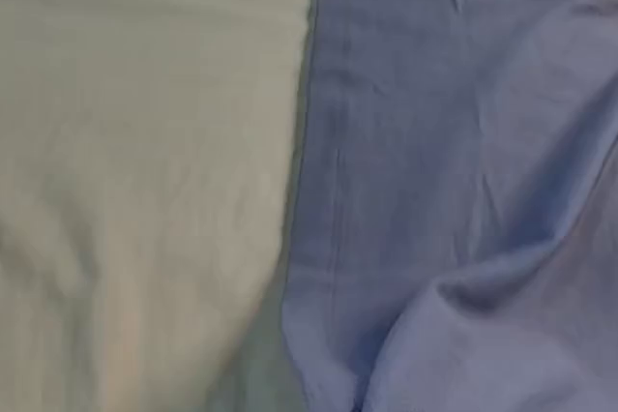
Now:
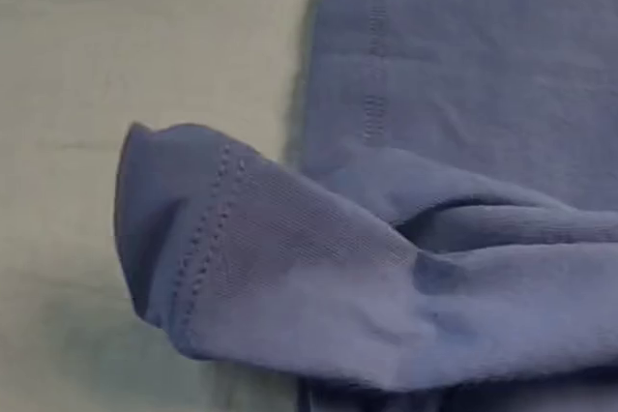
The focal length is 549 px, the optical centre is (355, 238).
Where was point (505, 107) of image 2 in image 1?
[411, 91]
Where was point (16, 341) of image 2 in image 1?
[157, 162]
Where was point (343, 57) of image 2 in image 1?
[332, 62]
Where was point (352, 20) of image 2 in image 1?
[337, 47]
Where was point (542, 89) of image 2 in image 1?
[430, 85]
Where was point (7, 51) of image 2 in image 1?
[132, 32]
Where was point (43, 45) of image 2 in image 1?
[158, 33]
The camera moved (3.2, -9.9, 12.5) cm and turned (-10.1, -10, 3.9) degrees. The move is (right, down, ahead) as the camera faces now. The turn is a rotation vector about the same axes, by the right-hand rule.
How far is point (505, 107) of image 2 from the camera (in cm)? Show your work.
Same point in image 1: (411, 91)
Lens distortion: too large to triangulate
Estimated depth ≈ 14.2 cm
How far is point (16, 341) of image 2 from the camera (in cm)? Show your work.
Same point in image 1: (157, 162)
Lens distortion: too large to triangulate
Estimated depth ≈ 12.0 cm
